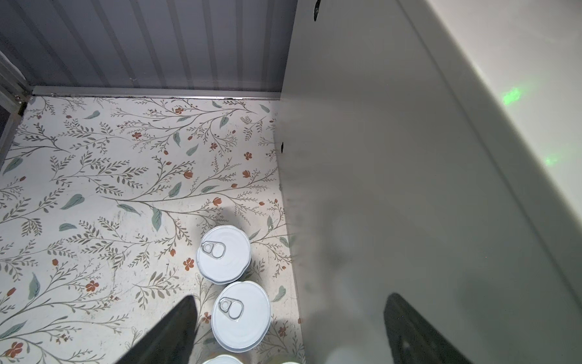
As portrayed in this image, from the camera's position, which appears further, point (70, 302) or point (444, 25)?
point (70, 302)

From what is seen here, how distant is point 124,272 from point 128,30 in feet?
1.28

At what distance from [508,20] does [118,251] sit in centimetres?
46.6

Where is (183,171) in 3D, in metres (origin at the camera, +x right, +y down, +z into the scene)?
(-0.202, -0.019, 0.409)

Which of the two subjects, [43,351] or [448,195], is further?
[43,351]

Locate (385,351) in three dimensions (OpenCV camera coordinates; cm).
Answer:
(5.8, 9.7, 13.4)

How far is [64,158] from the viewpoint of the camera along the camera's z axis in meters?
0.38

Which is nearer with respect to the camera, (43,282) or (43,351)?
(43,351)

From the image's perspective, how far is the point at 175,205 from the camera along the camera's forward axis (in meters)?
0.38

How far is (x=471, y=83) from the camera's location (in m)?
0.08

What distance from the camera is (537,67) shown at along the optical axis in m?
0.09

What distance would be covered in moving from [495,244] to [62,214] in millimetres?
504

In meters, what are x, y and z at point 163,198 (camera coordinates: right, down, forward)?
(-0.222, 0.027, 0.382)

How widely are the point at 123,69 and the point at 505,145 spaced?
60.4 centimetres

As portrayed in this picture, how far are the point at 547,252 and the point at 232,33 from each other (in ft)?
1.66

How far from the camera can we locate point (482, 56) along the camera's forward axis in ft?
0.27

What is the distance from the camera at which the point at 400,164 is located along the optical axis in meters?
0.11

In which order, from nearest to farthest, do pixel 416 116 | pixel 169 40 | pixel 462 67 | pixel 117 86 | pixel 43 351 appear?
pixel 462 67
pixel 416 116
pixel 43 351
pixel 169 40
pixel 117 86

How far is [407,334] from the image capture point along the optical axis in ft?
0.25

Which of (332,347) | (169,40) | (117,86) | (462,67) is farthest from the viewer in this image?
(117,86)

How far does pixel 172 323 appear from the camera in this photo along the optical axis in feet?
0.25

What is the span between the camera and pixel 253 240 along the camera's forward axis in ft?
1.25

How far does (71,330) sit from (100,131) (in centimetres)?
30.7
